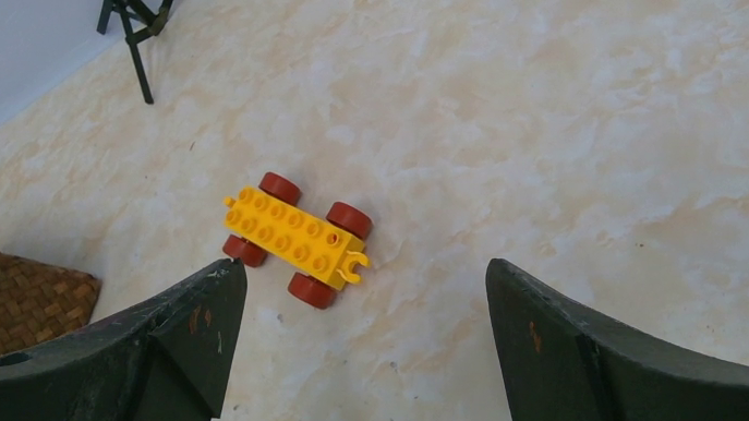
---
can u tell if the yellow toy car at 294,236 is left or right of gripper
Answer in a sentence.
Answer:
Measured against the claw, the yellow toy car at 294,236 lies left.
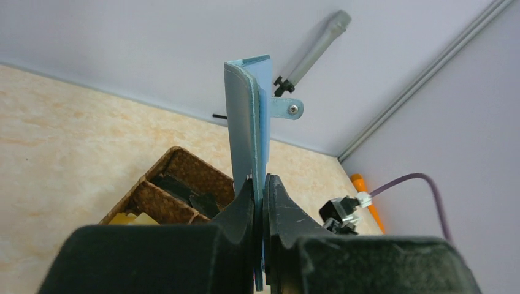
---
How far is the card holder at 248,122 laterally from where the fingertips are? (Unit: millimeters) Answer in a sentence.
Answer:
The side-to-side move that centers the gripper on the card holder at 248,122 is 7mm to the left.
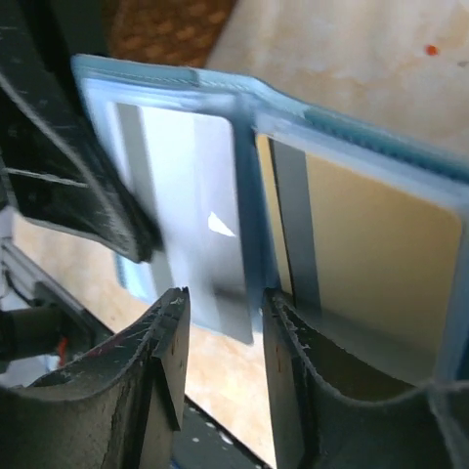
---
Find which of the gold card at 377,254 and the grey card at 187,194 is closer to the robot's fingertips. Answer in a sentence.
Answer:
The hand is nearer to either the gold card at 377,254 or the grey card at 187,194, and that one is the grey card.
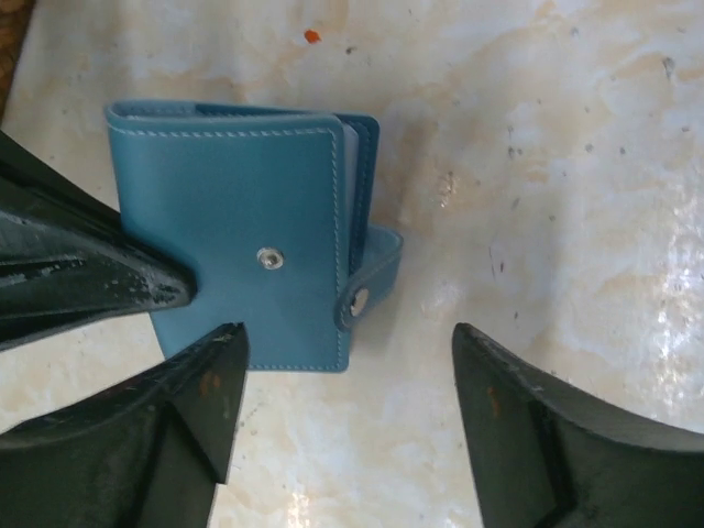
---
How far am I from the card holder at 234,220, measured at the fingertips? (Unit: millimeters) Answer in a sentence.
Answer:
The distance from the fingertips to the card holder at 234,220 is 49mm.
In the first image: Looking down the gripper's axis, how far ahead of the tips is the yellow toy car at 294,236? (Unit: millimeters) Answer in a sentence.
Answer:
The approach-axis offset between the TCP and the yellow toy car at 294,236 is 90mm.
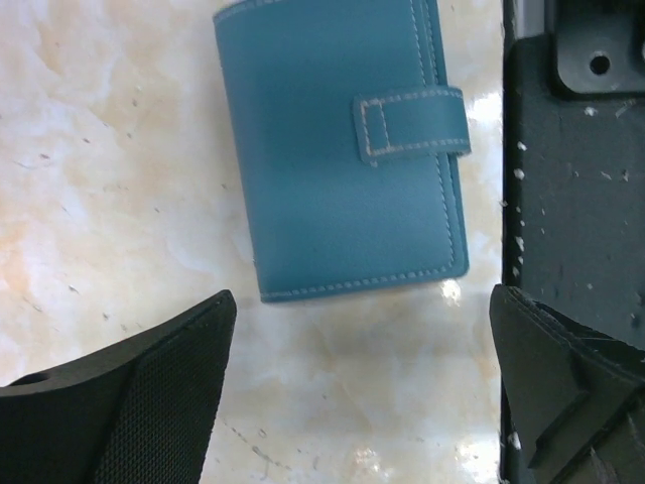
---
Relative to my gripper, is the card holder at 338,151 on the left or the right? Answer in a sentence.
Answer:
Horizontally, the card holder at 338,151 is offset from the gripper to the left.
